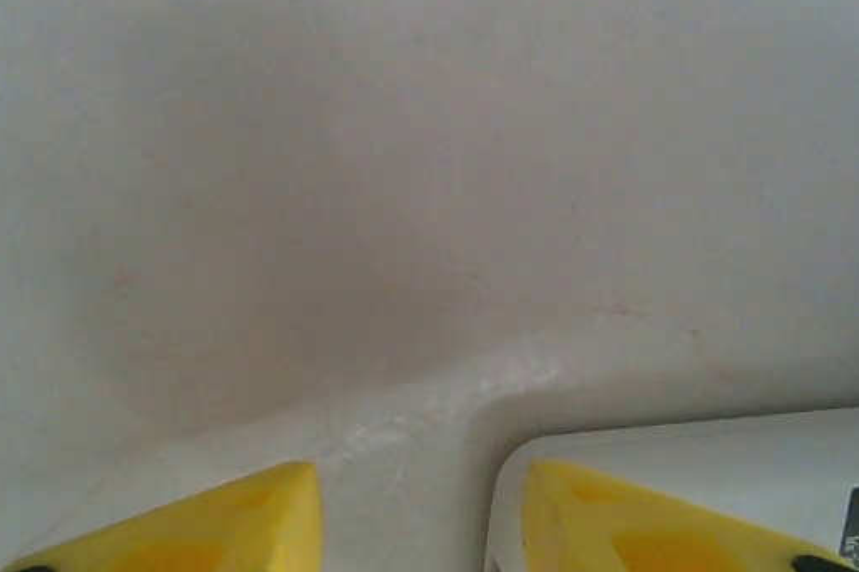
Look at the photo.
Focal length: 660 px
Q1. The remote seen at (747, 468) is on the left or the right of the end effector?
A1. Right.

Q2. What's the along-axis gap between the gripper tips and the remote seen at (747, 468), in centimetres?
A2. Around 2.2 cm.

